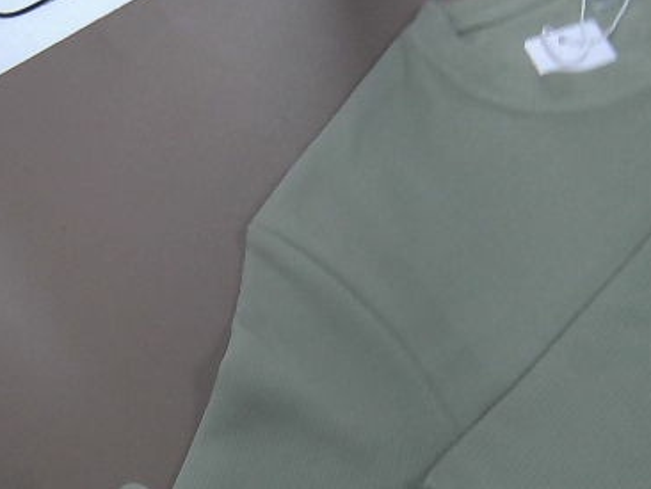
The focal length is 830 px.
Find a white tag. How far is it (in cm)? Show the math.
Pixel: (575, 48)
Edge pixels: (532, 60), (607, 39)
Size in the image = sqrt((607 - 532)^2 + (60 - 39)^2) = 78 px
Actual size: about 4.2 cm
Distance = focal length * actual size / size in the image = 830 * 4.2 / 78 = 44.7 cm
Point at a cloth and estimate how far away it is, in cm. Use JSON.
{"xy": [493, 440], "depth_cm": 35.0}
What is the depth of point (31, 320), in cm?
40.9
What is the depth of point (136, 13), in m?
0.494
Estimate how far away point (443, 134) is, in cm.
42.8
